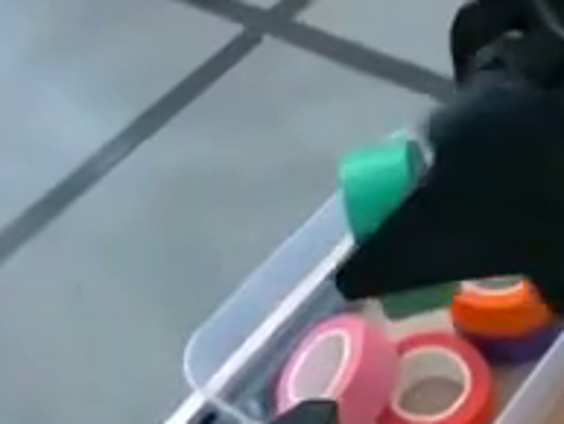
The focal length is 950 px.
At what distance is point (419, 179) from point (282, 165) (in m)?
1.66

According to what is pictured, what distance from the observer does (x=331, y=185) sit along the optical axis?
1873mm

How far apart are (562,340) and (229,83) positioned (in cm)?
180.7

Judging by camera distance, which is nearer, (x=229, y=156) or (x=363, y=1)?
(x=229, y=156)

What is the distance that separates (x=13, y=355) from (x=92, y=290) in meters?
0.18

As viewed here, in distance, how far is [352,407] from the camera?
0.45m

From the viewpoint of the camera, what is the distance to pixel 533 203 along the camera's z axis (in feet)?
0.81

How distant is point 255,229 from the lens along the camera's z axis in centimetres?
185.0

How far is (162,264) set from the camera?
1.85 metres

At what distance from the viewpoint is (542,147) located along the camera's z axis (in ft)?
0.78

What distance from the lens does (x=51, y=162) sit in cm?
217.8

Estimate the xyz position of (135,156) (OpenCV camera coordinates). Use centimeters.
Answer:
(-29.1, -11.1, 211.0)

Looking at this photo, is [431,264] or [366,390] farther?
[366,390]

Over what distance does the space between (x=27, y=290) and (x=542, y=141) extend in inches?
69.15

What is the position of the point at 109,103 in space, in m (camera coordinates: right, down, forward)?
(-0.368, -0.236, 2.275)

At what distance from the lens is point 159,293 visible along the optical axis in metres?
1.80

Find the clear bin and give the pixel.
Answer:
[244, 337]
